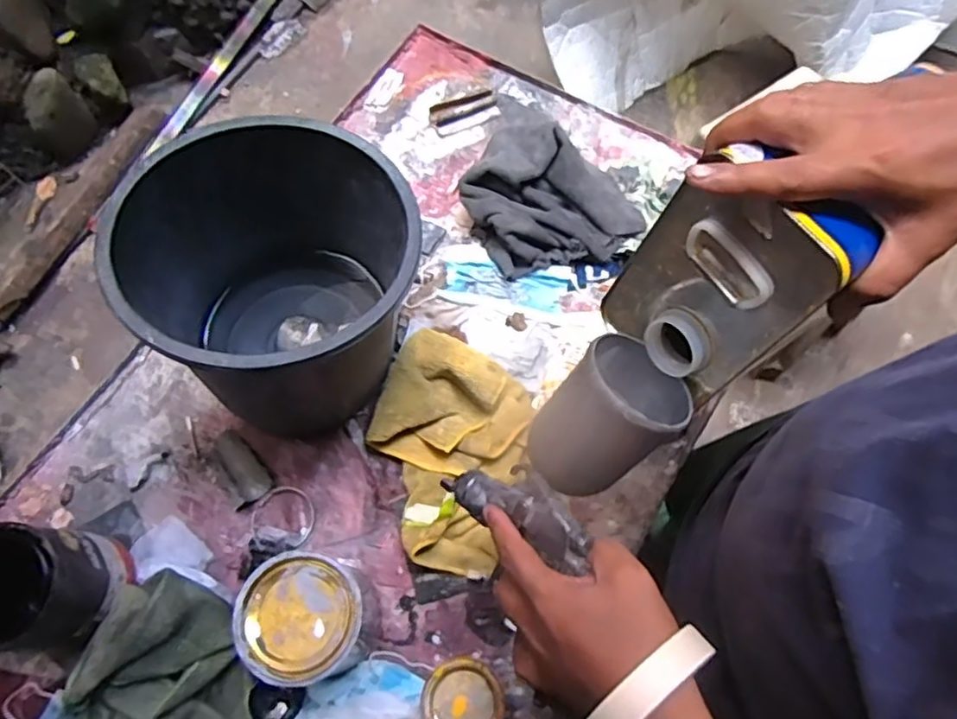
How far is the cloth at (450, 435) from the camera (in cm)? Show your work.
Endpoints: (471, 346), (414, 563)
Physical span: about 23.9 cm
Apparent span = sqrt((471 - 414)^2 + (563 - 346)^2) = 224 px
Focal length: about 640 px
Distance = focal length * physical span / apparent span = 640 * 23.9 / 224 = 68.3 cm
